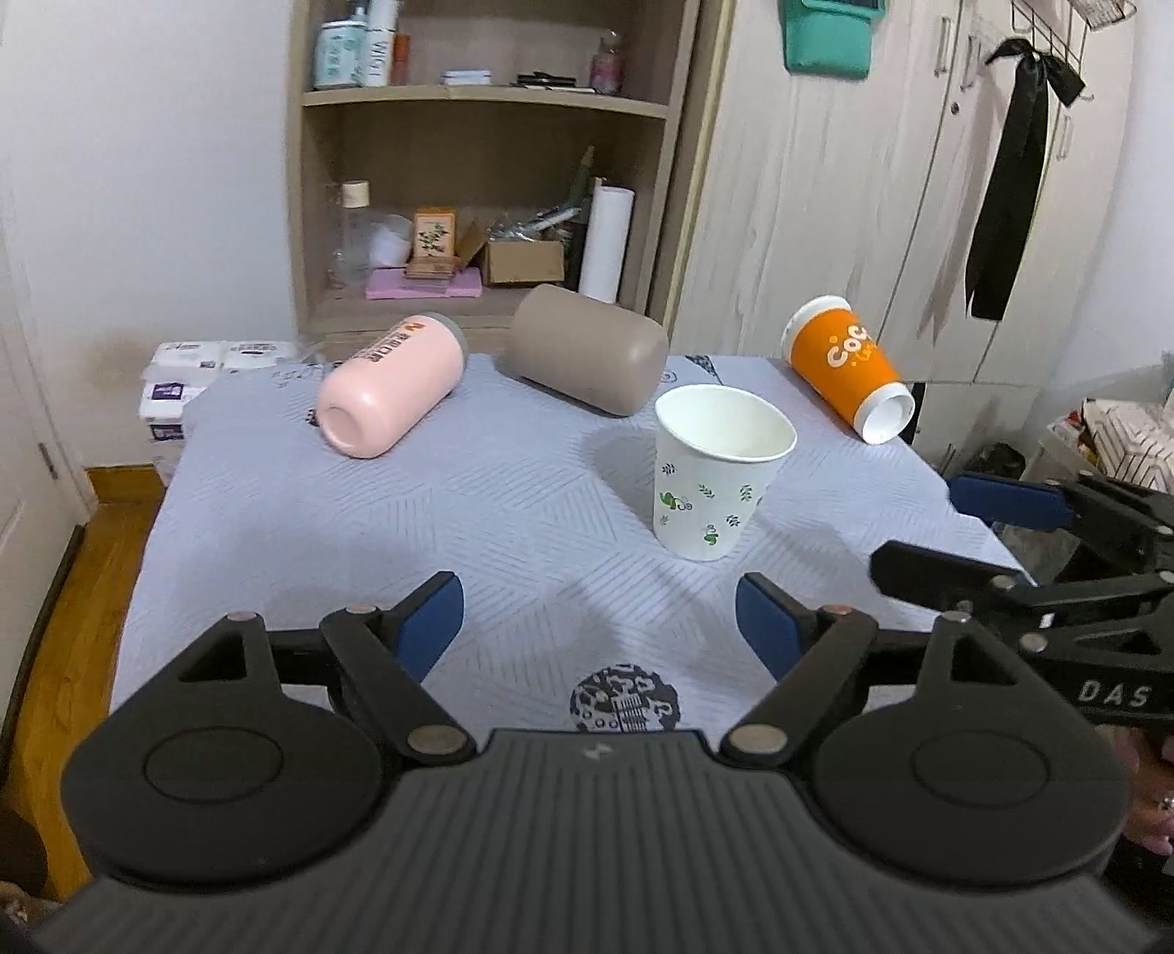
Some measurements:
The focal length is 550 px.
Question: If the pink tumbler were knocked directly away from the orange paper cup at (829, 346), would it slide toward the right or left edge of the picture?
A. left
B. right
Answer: A.

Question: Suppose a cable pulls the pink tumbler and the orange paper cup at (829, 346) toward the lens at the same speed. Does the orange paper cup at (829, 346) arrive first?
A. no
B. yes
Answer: A.

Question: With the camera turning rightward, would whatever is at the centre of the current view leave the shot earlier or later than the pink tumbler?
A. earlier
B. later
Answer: B.

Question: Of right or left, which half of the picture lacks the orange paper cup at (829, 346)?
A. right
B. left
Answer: B.

